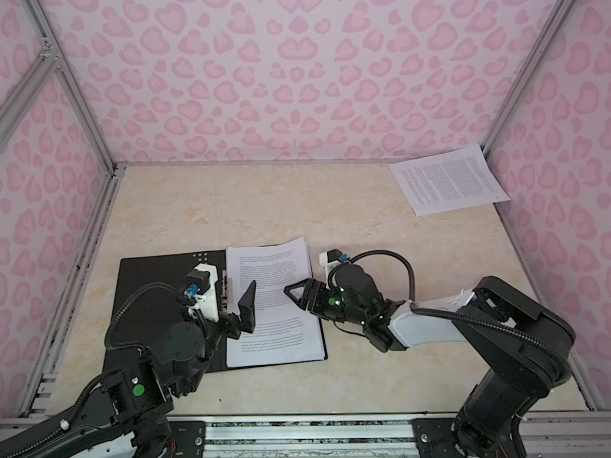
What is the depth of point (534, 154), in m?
1.036
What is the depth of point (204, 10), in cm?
91.4
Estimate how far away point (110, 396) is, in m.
0.541
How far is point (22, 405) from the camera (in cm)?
84.2
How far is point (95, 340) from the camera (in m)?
0.881
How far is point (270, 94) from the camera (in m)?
1.086
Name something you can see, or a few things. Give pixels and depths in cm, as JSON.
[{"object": "aluminium base rail", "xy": [546, 438], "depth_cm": 76.2}]
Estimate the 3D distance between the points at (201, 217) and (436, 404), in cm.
72.1
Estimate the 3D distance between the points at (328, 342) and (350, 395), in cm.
11.2
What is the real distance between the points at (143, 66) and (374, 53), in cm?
60.0
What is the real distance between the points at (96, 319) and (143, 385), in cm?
42.7
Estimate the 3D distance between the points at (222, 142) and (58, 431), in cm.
86.2
